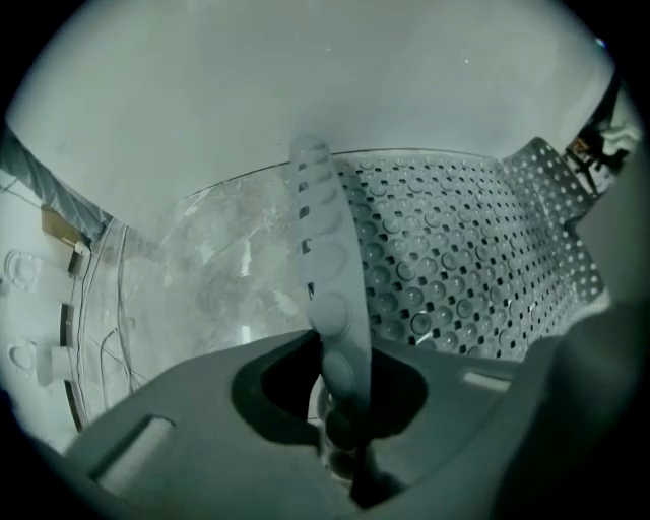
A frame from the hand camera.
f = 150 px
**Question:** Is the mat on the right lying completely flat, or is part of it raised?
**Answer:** Part of it is raised

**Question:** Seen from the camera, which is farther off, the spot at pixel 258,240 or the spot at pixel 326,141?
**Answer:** the spot at pixel 326,141

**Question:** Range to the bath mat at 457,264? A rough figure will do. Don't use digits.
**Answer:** fourteen centimetres

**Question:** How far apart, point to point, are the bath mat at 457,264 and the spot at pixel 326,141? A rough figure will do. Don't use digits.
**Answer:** twenty-four centimetres

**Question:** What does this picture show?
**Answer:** A wide-angle view past a gripper shows a mat covered in round bumps and holes on a shiny pale surface, with a large smooth pale surface behind it and cables off to the left.

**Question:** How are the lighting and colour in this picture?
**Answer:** The picture is dim and slightly hazy, with a muted grey-green tint and dark corners.

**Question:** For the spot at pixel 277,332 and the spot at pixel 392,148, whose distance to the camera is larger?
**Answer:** the spot at pixel 392,148

